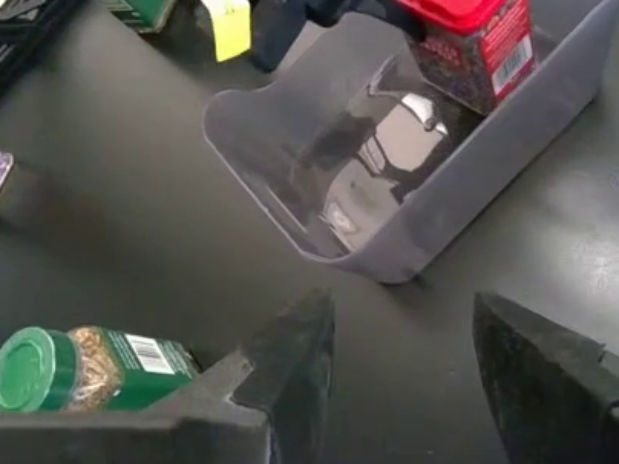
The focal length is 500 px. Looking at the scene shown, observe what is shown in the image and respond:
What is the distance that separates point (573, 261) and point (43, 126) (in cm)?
50.9

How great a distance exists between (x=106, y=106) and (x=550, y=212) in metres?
0.411

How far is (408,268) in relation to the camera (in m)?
0.275

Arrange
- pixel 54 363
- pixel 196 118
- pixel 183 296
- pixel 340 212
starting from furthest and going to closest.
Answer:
pixel 196 118, pixel 183 296, pixel 340 212, pixel 54 363

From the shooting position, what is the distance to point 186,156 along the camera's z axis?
16.45 inches

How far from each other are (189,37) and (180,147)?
0.117m

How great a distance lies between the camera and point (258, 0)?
21.6 cm

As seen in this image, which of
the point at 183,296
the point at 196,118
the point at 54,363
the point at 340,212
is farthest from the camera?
the point at 196,118

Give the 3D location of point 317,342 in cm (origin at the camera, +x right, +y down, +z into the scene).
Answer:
(0.2, 1.9, 8.8)

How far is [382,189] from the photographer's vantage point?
1.037ft

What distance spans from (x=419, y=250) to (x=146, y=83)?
33.2 centimetres

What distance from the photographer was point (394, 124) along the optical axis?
32.5 centimetres

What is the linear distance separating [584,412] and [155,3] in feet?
1.670

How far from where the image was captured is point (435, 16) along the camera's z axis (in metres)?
0.231

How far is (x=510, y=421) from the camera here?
0.284 feet

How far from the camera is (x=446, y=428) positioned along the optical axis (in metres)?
0.258

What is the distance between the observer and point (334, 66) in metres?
0.319

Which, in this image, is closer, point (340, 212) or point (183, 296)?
point (340, 212)

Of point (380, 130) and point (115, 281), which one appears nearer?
point (380, 130)

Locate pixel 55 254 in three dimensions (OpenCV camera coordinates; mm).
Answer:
(-219, 20, 455)

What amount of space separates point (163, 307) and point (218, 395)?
0.332 metres

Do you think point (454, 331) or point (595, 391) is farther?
point (454, 331)

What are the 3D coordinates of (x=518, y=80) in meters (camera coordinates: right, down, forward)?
(0.118, -0.085, 0.269)
